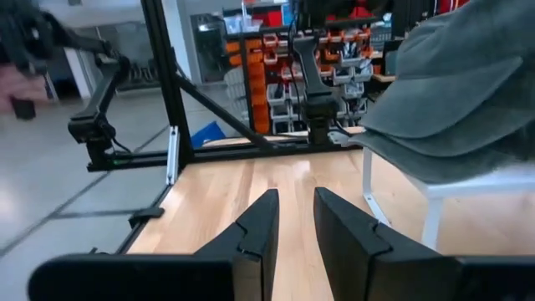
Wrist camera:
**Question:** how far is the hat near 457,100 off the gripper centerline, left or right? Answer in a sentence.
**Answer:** The arm's lateral step to align the jaws with the hat near 457,100 is 17.9 cm right.

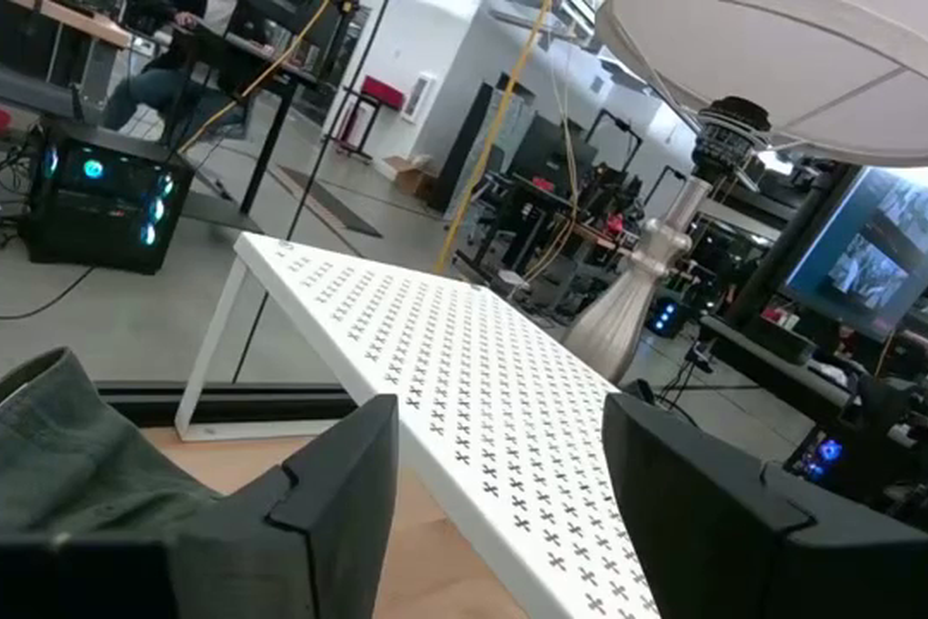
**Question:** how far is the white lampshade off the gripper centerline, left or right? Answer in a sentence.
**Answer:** The arm's lateral step to align the jaws with the white lampshade is 20.9 cm right.

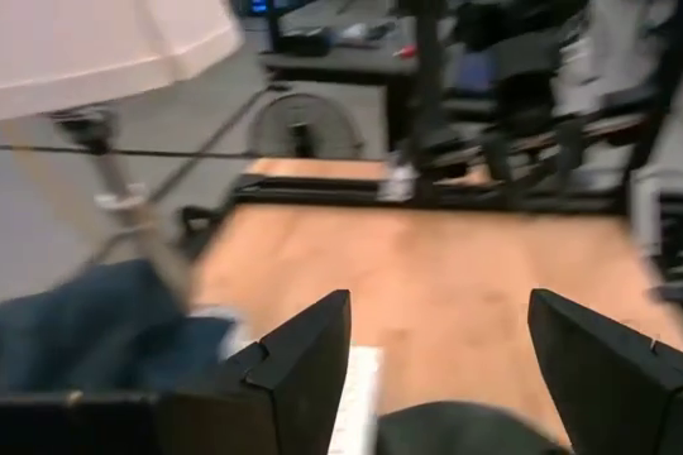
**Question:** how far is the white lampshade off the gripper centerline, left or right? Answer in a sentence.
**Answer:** The arm's lateral step to align the jaws with the white lampshade is 17.3 cm left.

